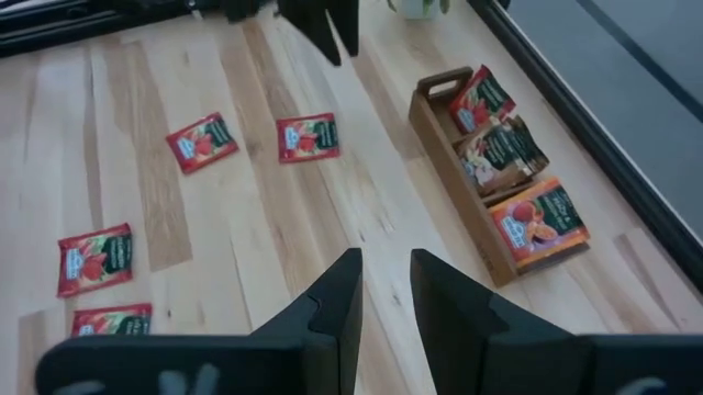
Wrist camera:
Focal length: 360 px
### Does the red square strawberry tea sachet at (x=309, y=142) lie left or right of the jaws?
left

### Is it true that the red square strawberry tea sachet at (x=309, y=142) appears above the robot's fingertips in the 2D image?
Yes.

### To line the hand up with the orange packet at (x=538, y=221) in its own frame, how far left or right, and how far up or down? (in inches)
The alignment correction needed for the orange packet at (x=538, y=221) in the gripper's own frame is 6.6 inches to the right and 3.3 inches down.

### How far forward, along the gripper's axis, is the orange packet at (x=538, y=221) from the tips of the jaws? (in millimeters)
Estimated 218 millimeters.

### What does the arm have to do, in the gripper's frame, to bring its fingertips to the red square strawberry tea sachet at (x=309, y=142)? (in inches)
Shift 2.6 inches to the left, 1.4 inches down and 13.9 inches forward.

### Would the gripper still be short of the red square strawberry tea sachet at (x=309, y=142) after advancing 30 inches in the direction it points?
no

